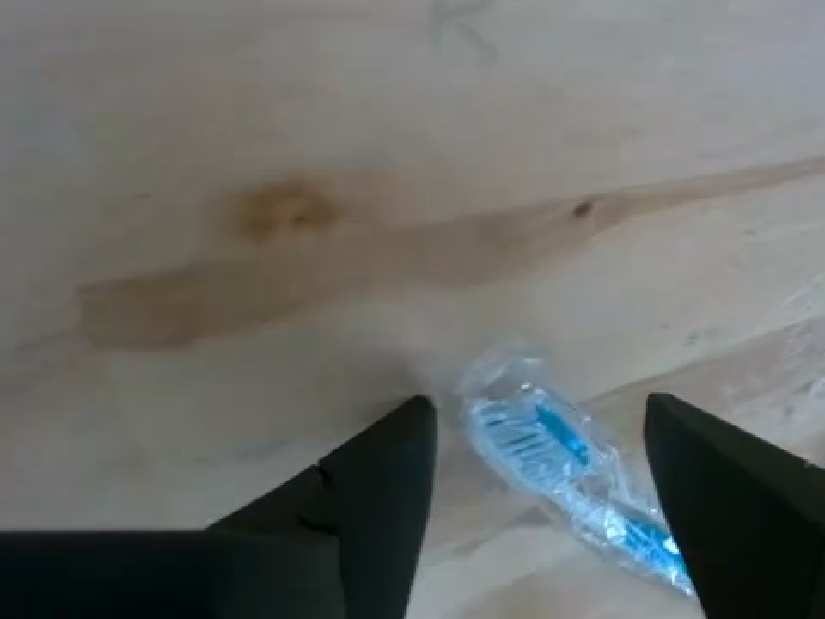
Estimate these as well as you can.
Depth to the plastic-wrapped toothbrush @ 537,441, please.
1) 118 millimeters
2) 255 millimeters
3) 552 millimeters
1
